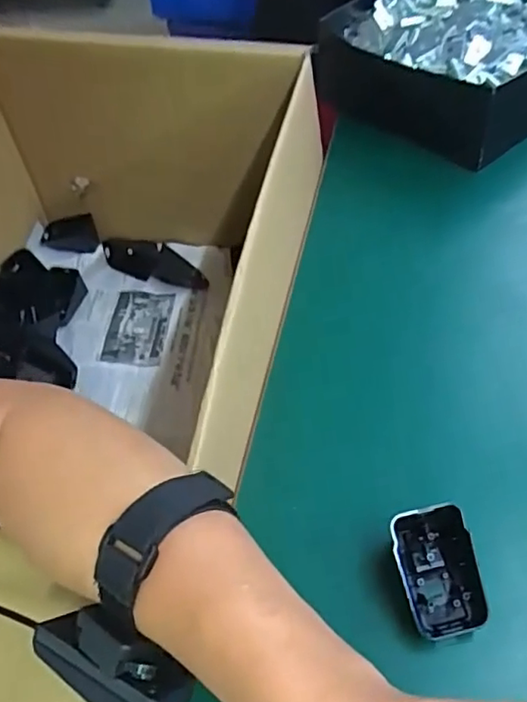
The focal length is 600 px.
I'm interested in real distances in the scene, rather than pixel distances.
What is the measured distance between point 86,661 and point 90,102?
25.36 inches

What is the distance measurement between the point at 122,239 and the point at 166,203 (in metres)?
0.091

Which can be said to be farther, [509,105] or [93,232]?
[93,232]

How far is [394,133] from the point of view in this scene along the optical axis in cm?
64.8

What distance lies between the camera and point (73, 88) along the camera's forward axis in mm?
708

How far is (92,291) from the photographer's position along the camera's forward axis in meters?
0.780

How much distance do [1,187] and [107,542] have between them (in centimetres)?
59.8

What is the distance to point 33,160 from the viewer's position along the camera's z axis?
842 millimetres

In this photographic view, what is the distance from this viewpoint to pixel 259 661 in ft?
0.654

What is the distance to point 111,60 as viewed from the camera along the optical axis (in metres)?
0.647

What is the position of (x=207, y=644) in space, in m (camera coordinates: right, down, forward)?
(-0.020, 0.109, 0.214)

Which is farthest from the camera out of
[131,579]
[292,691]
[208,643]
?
[131,579]

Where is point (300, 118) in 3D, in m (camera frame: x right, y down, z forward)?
(0.039, -0.229, 0.610)

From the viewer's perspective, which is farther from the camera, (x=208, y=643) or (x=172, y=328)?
(x=172, y=328)

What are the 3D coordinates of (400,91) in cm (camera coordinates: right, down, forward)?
(14.0, -25.7, 61.0)

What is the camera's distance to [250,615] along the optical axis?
0.211m

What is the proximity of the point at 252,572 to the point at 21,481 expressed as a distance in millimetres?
125

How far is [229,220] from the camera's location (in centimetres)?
76.3

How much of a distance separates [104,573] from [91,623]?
25 mm

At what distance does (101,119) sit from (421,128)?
379 millimetres

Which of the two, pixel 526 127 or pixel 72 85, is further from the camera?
pixel 72 85

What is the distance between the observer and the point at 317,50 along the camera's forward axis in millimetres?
670

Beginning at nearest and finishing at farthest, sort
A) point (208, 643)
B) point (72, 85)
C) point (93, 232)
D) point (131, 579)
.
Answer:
point (208, 643) → point (131, 579) → point (72, 85) → point (93, 232)
